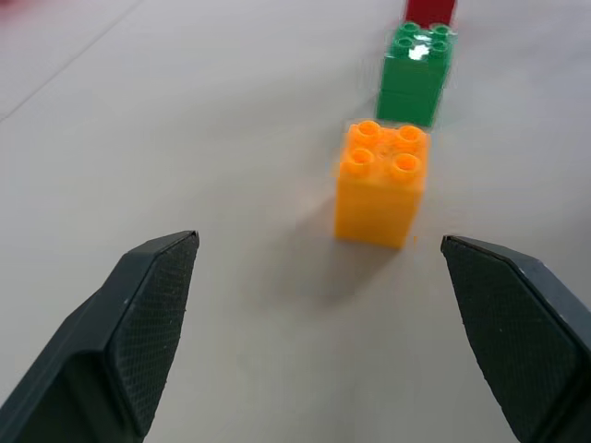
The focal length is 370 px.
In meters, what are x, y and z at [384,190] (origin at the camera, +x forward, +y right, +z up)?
(0.129, 0.031, 0.011)

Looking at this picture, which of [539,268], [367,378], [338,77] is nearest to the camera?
[539,268]

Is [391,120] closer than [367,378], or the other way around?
[367,378]

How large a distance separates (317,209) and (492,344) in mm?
98

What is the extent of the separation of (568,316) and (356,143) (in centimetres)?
9.0

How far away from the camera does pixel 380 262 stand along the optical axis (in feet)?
0.479

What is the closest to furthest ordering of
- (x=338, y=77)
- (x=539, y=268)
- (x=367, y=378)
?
(x=539, y=268) < (x=367, y=378) < (x=338, y=77)

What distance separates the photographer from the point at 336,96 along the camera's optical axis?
0.697 feet

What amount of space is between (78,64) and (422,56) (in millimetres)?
256

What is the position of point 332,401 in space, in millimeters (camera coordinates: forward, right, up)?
(109, 11, -54)

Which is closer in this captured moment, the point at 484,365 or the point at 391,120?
the point at 484,365

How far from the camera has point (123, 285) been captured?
2.59 inches

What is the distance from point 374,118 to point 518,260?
140mm

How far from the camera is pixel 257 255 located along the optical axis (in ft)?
0.493

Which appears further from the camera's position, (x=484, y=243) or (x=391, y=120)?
(x=391, y=120)

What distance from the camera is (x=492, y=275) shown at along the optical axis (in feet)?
0.254

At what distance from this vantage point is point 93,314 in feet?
0.198

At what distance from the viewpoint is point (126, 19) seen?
1.058ft

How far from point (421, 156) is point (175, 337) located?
102 mm

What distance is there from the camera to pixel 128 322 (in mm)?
60

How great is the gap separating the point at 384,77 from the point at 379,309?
123 mm

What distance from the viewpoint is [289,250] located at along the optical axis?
0.496ft

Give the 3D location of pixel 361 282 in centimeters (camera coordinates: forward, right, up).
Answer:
(14.1, 2.5, -2.3)
